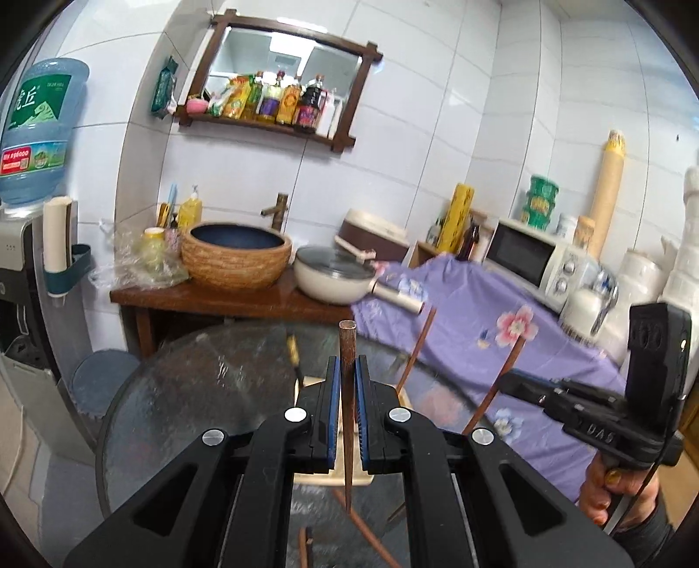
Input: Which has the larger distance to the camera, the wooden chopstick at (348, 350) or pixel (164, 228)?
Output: Pixel (164, 228) is further.
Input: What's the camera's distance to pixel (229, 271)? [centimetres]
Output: Estimated at 71.0 centimetres.
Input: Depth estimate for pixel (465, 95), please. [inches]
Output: It's about 42.6 inches away.
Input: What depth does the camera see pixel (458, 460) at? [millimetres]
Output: Pixel (458, 460) sits about 63 millimetres away.
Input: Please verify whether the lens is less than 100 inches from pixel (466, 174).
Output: Yes.
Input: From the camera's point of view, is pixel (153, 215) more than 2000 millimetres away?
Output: No.
